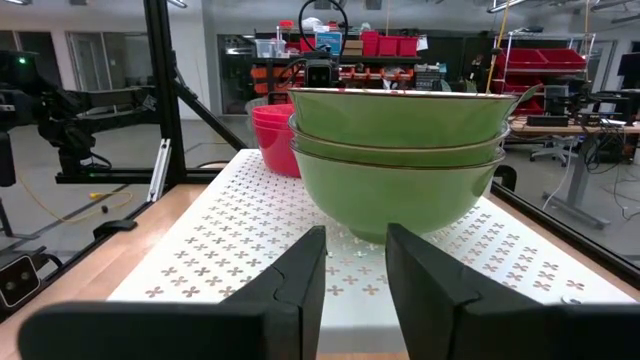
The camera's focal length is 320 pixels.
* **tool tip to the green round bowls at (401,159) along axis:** 2.3 inches
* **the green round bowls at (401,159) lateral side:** right
